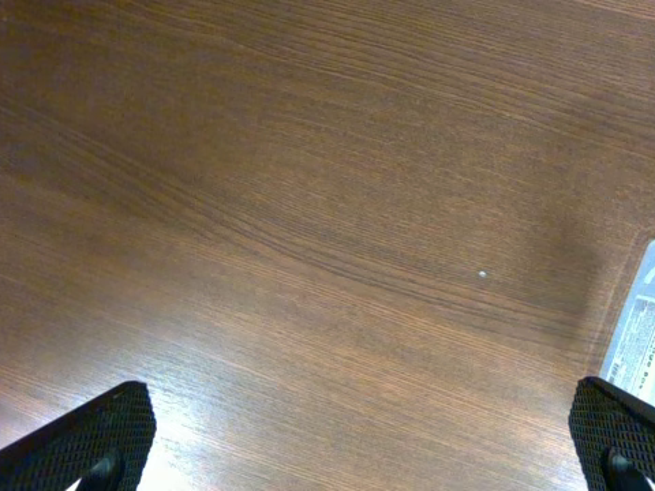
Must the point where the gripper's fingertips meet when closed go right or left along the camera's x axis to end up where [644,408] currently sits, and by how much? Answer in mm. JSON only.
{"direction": "right", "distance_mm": 47}

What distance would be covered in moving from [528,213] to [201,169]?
0.287 m

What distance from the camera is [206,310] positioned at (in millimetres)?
411

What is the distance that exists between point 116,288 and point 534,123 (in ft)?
1.308

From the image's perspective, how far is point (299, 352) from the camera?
0.391 m

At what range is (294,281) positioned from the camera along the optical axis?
0.391 metres

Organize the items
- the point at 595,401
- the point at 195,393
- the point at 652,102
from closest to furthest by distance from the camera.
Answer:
the point at 595,401
the point at 652,102
the point at 195,393

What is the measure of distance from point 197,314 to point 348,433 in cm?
17.1

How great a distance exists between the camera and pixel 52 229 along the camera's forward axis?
447 millimetres

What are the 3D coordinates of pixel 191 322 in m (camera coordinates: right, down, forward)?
(-0.122, 0.070, 0.414)

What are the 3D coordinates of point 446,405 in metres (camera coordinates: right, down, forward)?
(0.100, 0.134, 0.362)

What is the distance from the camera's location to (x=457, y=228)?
1.177 feet

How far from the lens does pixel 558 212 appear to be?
340mm

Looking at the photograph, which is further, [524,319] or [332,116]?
[332,116]

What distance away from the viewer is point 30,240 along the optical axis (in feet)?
1.484

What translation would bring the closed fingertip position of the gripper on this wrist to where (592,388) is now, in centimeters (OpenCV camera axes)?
(4.5, -0.6, -1.1)

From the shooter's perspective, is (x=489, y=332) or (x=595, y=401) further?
(x=489, y=332)

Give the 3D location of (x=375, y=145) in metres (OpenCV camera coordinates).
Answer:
(0.042, -0.085, 0.374)

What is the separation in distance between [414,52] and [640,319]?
0.883 feet

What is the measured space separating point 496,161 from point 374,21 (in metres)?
0.158

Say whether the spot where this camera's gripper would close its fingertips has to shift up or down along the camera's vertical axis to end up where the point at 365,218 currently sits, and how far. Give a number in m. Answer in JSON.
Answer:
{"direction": "up", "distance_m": 0.057}

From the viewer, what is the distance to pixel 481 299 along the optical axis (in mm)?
355

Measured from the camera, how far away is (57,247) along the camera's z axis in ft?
1.462

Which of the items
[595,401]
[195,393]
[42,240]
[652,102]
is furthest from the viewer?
[42,240]

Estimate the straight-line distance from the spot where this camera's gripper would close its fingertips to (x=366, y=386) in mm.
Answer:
297

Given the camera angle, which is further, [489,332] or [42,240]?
[42,240]

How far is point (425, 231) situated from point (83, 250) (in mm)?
320
